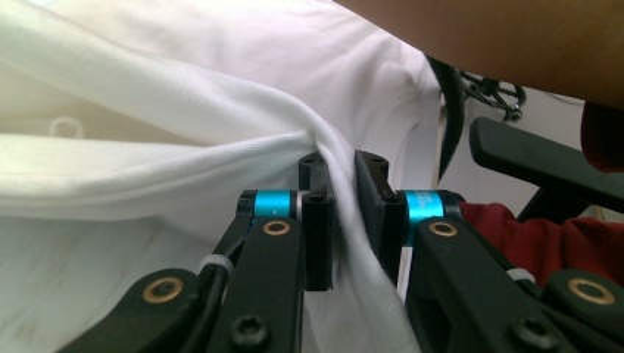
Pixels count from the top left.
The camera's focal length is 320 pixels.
Query: Could you check which is nearer to the camera, point (117, 227) or point (599, 243)? Format: JSON
Result: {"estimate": "point (117, 227)"}
Query: Camera distance of point (133, 272) in m? Format: JSON
Result: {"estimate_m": 0.152}
Query: What's the range from the camera to point (252, 221) in m? Format: JSON
Result: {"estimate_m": 0.087}
Query: How far from the camera would you say point (558, 256) is in m? Format: JSON
Result: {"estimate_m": 0.287}
Query: please estimate depth for point (280, 96)
Answer in m. Format: JSON
Result: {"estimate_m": 0.137}
Query: Distance between point (426, 255) and point (117, 227) please
Answer in m. Format: JSON
Result: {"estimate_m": 0.158}
Query: Can you tell if point (426, 255) is more than 0.053 m away from the camera? Format: JSON
Result: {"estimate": true}
Query: distance from point (558, 256) to point (280, 96) in m? Format: JSON
Result: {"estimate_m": 0.299}
